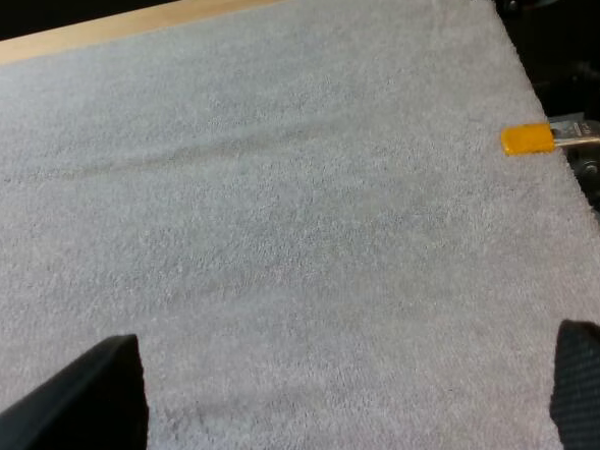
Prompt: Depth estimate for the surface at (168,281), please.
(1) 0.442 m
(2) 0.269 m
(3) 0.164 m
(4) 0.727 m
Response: (1) 0.442 m

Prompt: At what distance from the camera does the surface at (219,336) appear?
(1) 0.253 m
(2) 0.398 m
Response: (2) 0.398 m

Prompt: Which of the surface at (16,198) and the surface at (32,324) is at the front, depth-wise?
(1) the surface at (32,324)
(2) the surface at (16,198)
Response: (1) the surface at (32,324)

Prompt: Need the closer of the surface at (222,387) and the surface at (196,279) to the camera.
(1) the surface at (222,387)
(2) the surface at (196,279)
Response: (1) the surface at (222,387)

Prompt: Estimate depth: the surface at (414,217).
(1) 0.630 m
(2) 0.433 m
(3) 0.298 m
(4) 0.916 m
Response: (2) 0.433 m

